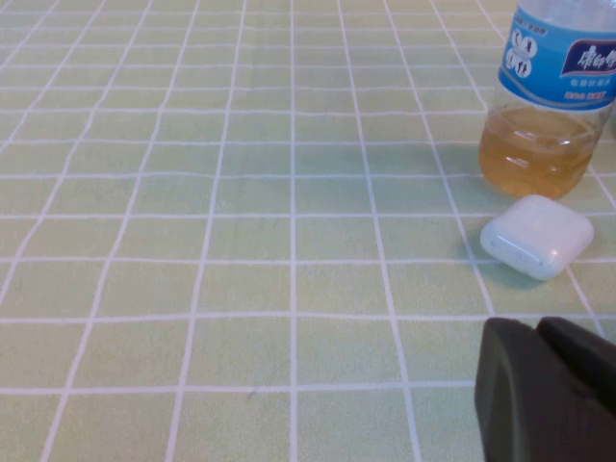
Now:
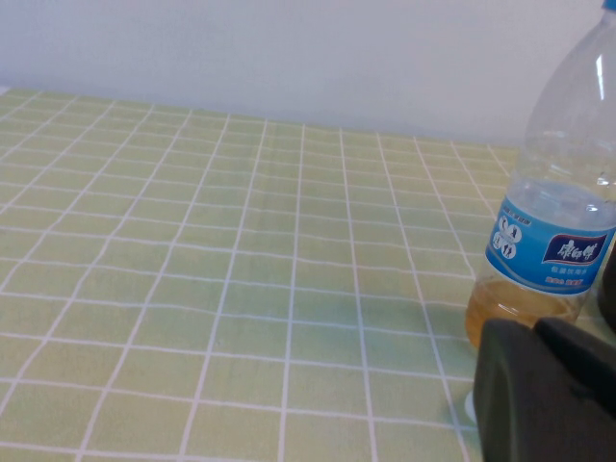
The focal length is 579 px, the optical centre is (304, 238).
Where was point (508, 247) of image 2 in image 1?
[523, 65]
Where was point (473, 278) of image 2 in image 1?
[486, 112]
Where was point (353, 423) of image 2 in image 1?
[365, 268]
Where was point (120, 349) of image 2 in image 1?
[119, 220]
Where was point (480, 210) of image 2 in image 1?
[492, 40]
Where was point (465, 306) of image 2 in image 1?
[478, 142]
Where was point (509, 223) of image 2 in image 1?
[523, 36]
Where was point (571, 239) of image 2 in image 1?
[592, 44]
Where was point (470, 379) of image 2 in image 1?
[484, 214]
